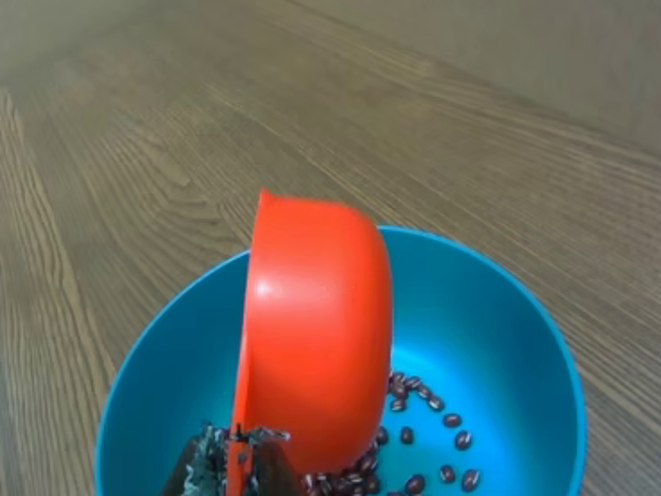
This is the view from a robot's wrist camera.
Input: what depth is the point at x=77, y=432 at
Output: 33.1 centimetres
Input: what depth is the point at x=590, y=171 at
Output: 40.8 centimetres
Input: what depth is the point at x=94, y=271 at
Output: 43.8 centimetres
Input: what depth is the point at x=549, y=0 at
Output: 41.0 centimetres
